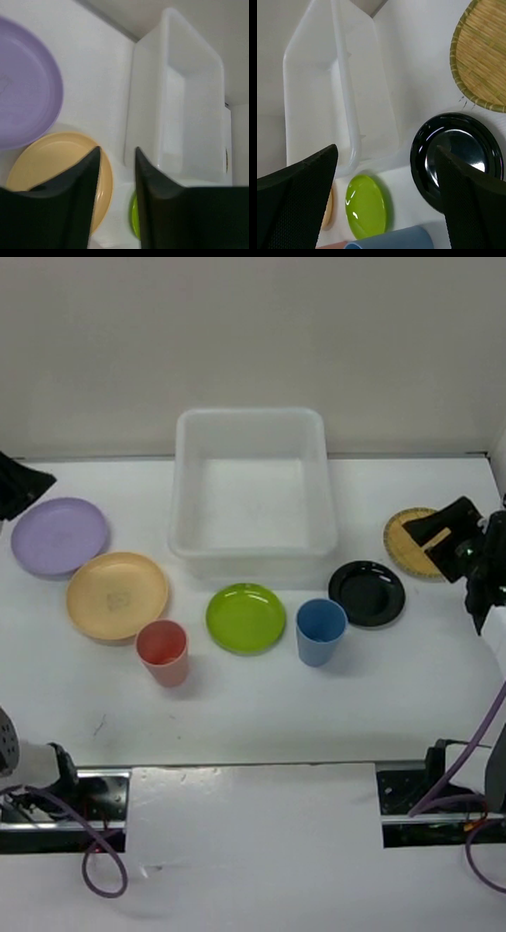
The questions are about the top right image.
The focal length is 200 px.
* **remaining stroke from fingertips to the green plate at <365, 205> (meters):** 0.070
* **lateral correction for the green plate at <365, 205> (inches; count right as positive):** -2.2
